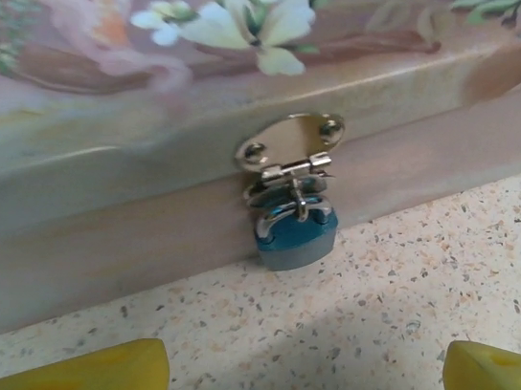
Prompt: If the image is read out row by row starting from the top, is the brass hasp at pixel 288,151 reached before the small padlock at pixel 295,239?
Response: yes

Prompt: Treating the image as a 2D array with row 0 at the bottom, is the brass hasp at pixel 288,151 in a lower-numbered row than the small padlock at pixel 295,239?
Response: no

